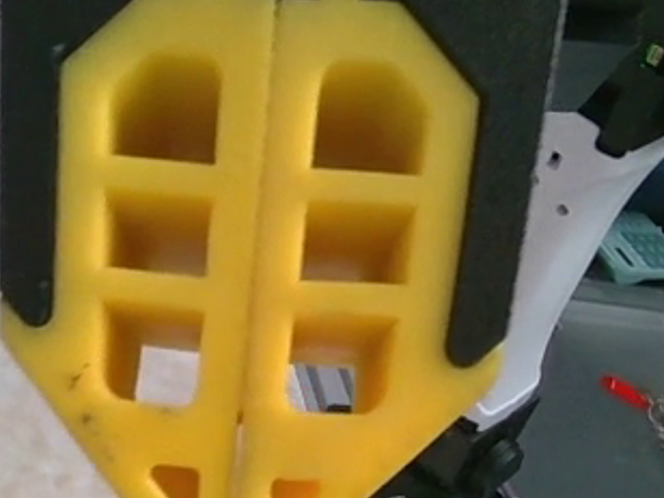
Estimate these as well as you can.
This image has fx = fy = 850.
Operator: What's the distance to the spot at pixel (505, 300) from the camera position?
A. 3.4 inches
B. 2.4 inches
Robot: A
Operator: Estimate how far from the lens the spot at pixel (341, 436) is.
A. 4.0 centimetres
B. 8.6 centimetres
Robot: B
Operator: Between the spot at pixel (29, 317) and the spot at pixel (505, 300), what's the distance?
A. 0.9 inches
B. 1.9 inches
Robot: B
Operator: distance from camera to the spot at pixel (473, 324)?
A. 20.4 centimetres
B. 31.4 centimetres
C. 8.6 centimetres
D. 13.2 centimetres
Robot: C
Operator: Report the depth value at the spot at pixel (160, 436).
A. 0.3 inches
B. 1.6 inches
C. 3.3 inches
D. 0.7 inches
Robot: C
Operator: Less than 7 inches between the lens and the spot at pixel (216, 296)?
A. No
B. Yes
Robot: B
